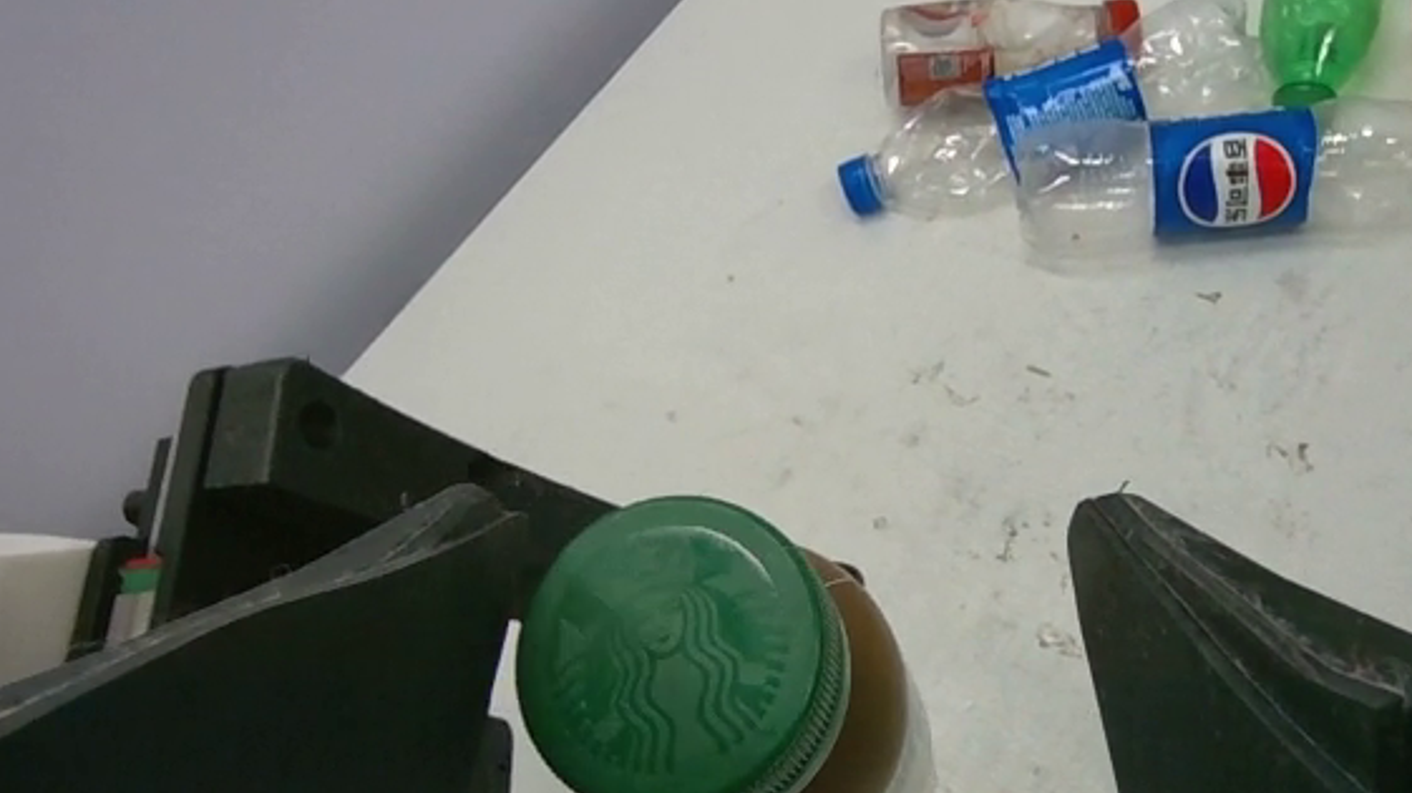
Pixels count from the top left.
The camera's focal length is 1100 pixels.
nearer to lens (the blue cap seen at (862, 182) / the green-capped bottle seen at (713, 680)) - The green-capped bottle.
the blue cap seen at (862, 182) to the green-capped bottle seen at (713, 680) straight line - 511 mm.
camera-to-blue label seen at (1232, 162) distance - 515 mm.
